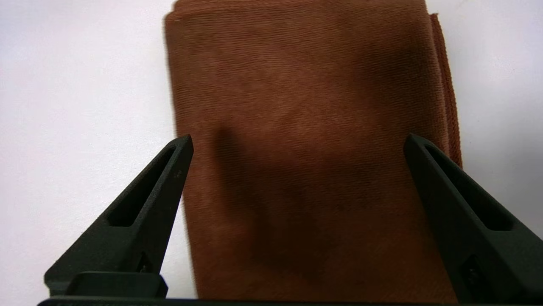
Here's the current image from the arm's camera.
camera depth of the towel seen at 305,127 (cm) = 16
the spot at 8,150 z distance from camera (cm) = 17
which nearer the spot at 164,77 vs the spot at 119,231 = spot at 119,231
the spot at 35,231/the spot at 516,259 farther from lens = spot at 35,231
